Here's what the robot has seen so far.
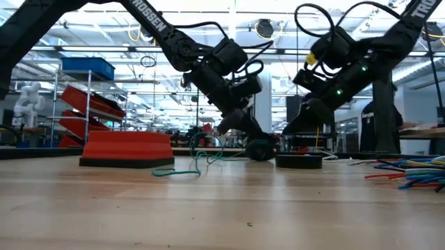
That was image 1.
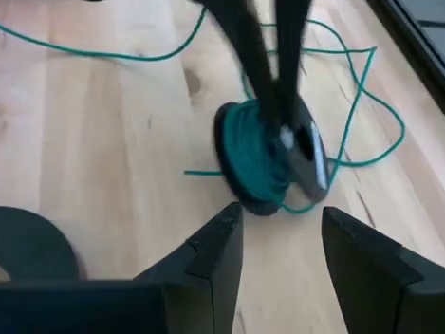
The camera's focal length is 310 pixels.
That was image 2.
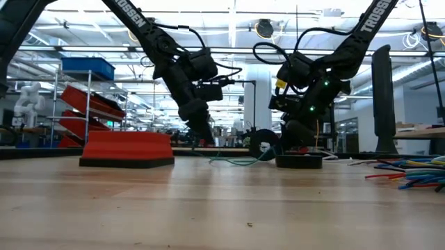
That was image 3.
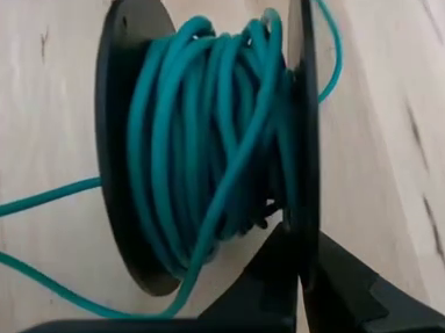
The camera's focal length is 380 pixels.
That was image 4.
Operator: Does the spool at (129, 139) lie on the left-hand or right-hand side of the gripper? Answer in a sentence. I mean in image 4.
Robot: That's left.
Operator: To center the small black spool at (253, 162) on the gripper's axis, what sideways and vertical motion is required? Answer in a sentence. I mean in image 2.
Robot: Move 1.2 cm left and 0.1 cm up to align with the small black spool at (253, 162).
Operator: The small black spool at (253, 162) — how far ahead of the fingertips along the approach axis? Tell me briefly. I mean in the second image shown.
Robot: Close to 5.4 cm.
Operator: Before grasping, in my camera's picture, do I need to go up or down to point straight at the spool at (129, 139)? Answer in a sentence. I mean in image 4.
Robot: Nudge it up.
